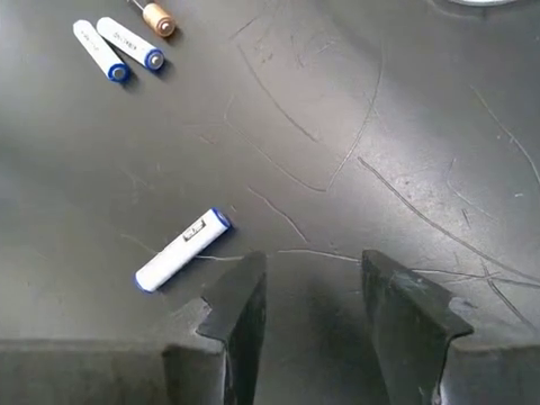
[request] Does the robot need to move its hand up or down, as its camera sees things, to point at the white AAA battery at [116, 69]? Answer in JSON.
[reply] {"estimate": "up"}
[request] to reach the white AAA battery at [116, 69] do the jaws go right? Answer in JSON.
[reply] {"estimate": false}
[request] Compute the distance along the gripper's forward axis from the finger tips to the white AAA battery at [116, 69]. Give it in cm. Answer in JSON.
[reply] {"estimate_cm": 9}
